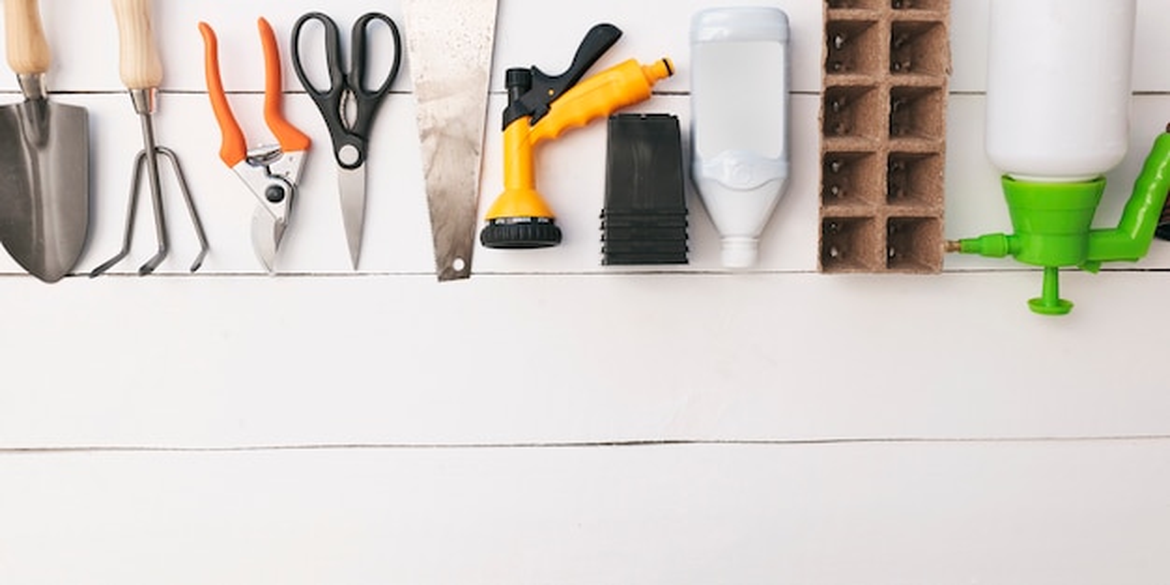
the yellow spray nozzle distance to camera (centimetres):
140
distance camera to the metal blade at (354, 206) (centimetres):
142
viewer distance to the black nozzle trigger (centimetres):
140
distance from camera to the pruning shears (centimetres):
141
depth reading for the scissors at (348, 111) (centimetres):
142
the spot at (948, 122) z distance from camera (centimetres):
144
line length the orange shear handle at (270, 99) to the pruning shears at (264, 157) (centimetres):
5
